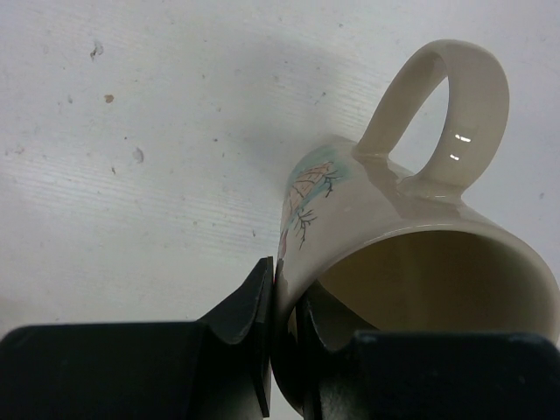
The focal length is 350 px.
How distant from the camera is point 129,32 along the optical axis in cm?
20.2

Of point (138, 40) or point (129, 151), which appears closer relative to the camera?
point (138, 40)

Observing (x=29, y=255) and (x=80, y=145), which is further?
(x=29, y=255)

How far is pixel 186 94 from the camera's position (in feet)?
0.71

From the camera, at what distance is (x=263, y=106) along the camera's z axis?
0.23 meters

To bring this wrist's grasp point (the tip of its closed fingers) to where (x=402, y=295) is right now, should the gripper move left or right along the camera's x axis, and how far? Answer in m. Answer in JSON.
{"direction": "right", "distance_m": 0.055}

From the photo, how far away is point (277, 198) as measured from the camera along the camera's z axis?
0.25 metres

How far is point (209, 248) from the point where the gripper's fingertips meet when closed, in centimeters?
12.5

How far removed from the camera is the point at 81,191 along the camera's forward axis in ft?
0.77

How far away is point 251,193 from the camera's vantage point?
0.810 ft

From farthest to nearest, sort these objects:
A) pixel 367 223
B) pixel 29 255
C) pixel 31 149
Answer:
pixel 29 255
pixel 31 149
pixel 367 223

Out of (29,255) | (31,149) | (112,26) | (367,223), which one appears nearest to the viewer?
(367,223)

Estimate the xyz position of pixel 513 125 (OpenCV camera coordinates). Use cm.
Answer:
(16.3, -6.5, 24.6)

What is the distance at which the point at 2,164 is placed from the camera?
0.734ft

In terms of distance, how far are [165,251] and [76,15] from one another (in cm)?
15.8

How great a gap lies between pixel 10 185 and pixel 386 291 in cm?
25.0

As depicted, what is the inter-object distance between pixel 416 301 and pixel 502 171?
0.17 meters

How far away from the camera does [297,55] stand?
0.707 feet

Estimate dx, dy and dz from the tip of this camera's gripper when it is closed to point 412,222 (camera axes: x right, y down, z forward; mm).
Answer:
(33, -16, -64)

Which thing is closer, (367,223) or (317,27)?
(367,223)

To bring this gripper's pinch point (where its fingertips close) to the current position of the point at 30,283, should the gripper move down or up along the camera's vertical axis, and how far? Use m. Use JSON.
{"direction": "down", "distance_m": 0.033}

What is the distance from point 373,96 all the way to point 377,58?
2.4cm

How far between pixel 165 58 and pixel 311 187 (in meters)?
0.14

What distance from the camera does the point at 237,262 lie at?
267mm

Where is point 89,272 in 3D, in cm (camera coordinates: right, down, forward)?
(-15.0, 4.3, 25.9)

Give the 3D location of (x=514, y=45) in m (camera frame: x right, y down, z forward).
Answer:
(0.151, -0.113, 0.225)

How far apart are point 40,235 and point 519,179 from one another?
35.9cm
